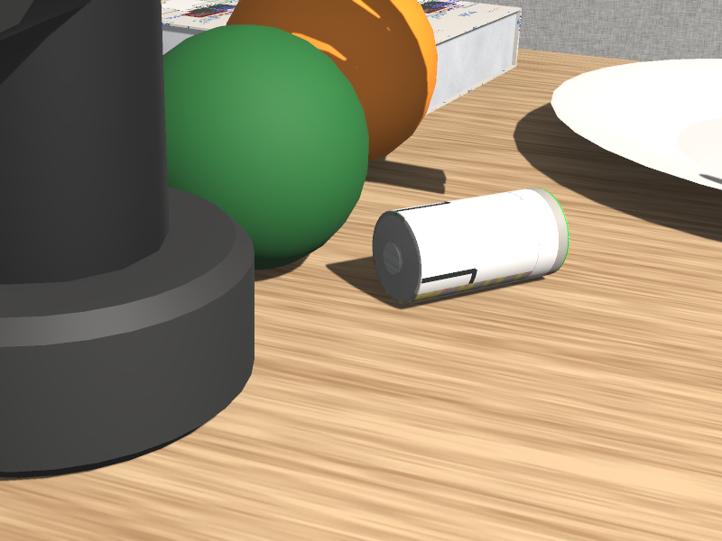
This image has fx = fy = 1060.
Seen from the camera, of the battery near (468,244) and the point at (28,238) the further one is the battery near (468,244).
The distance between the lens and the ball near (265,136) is 26.8 cm.
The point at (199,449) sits 22.1 cm from the camera.
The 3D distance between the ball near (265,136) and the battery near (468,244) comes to 6.1 cm.
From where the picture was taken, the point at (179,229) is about 24.1 cm away.
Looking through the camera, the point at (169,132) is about 27.1 cm away.
